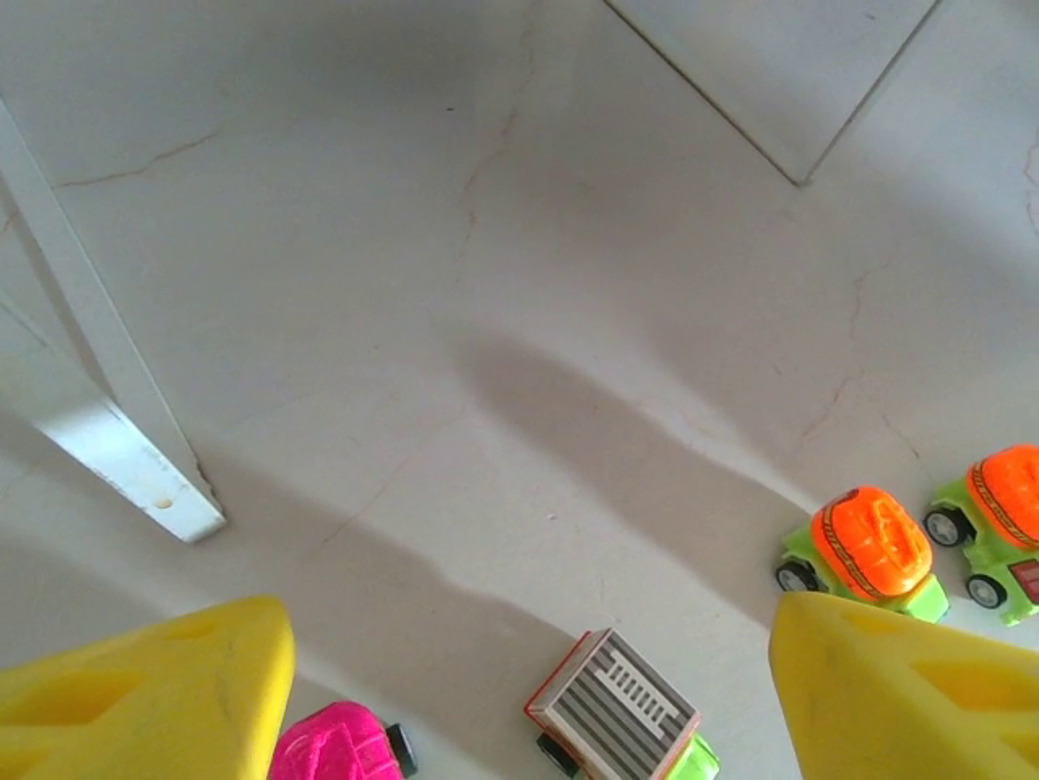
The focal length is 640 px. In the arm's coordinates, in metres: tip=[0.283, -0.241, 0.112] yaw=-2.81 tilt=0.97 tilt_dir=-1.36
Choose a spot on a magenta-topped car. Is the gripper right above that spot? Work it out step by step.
Magenta-topped car: pixel (333, 749)
Going straight down, the gripper lands at: (469, 683)
Error right in the picture ≈ -0.032 m
Error up in the picture ≈ -0.016 m
Picture right, in the arm's axes = (cos(yaw), sin(yaw)) = (cos(-2.81), sin(-2.81)) = (-0.946, -0.326)
Picture up, in the arm's axes = (-sin(yaw), cos(yaw)) = (0.326, -0.946)
Move = error right × picture right + error up × picture up = -0.032 × (-0.946, -0.326) + (-0.016) × (0.326, -0.946) = (0.025, 0.026) m
Goal = tip + move = (0.283, -0.241) + (0.025, 0.026) = (0.308, -0.215) m
Distance to move = √(0.025² + 0.026²) = 0.036 m
Lined up (within 0.02 m)? 0.036 ≥ 0.02, so no
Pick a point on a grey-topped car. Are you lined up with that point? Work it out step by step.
Grey-topped car: pixel (617, 712)
Going straight down, the gripper lands at: (469, 683)
Error right in the picture ≈ 0.031 m
Error up in the picture ≈ -0.009 m
Picture right, in the arm's axes = (cos(yaw), sin(yaw)) = (cos(-2.81), sin(-2.81)) = (-0.946, -0.326)
Picture up, in the arm's axes = (-sin(yaw), cos(yaw)) = (0.326, -0.946)
Move = error right × picture right + error up × picture up = 0.031 × (-0.946, -0.326) + (-0.009) × (0.326, -0.946) = (-0.032, -0.002) m
Goal = tip + move = (0.283, -0.241) + (-0.032, -0.002) = (0.251, -0.243) m
Distance to move = √((-0.032)² + (-0.002)²) = 0.032 m
Lined up (within 0.02 m)? 0.032 ≥ 0.02, so no
